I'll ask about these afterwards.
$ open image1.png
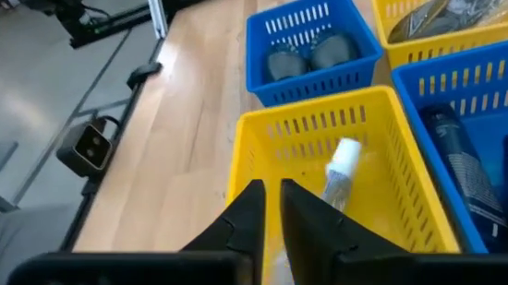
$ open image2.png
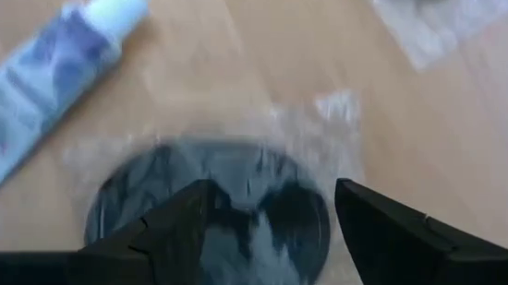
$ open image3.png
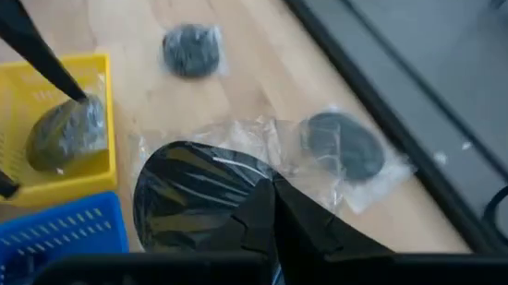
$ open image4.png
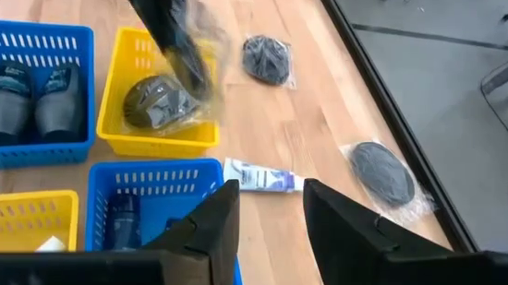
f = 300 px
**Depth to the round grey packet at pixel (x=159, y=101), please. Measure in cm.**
32.3

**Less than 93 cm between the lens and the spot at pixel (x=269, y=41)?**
yes

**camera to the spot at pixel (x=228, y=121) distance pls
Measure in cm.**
38.4

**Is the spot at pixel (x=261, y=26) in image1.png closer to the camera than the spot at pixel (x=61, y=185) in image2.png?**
no

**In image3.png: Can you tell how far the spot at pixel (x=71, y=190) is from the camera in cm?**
25.0

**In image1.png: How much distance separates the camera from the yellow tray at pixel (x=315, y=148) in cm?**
23.4

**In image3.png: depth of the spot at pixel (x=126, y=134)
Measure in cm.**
33.1

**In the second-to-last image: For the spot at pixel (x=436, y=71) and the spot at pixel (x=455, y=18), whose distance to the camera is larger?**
spot at pixel (x=455, y=18)

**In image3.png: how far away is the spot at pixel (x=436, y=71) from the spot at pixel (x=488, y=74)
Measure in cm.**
32.6

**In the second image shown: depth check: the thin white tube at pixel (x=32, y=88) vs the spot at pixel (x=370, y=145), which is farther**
spot at pixel (x=370, y=145)

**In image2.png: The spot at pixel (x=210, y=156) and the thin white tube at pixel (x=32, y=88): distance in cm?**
7.0

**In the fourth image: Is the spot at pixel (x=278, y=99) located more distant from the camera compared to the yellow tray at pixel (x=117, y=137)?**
yes

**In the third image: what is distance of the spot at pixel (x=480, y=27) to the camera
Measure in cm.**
204.8

